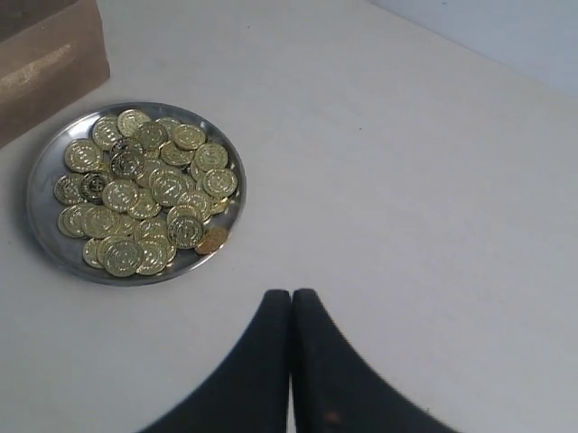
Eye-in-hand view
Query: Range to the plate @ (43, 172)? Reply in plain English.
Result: Maybe 41.3 cm.
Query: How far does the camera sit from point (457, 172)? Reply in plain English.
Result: Roughly 50.5 cm from the viewpoint.
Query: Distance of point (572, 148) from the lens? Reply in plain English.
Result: Estimated at 55.4 cm.
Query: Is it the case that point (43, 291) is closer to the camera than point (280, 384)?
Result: nope
